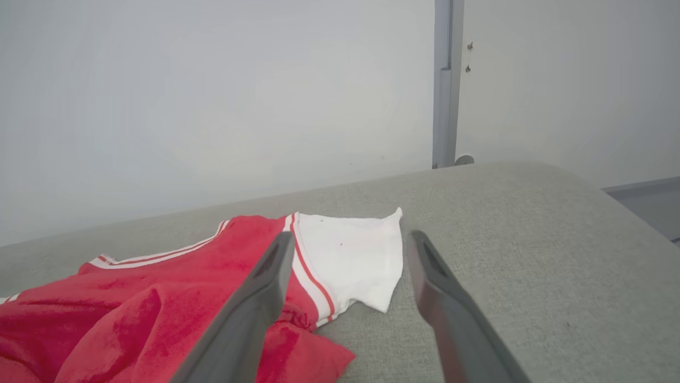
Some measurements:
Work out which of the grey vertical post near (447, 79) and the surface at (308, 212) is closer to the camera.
The surface at (308, 212).

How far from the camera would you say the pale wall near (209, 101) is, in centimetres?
About 45.0 centimetres.

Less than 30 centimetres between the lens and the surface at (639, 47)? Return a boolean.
False

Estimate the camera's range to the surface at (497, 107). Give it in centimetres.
About 53.8 centimetres.

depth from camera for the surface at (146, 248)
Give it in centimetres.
About 35.1 centimetres.

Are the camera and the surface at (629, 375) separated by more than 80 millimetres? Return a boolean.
True

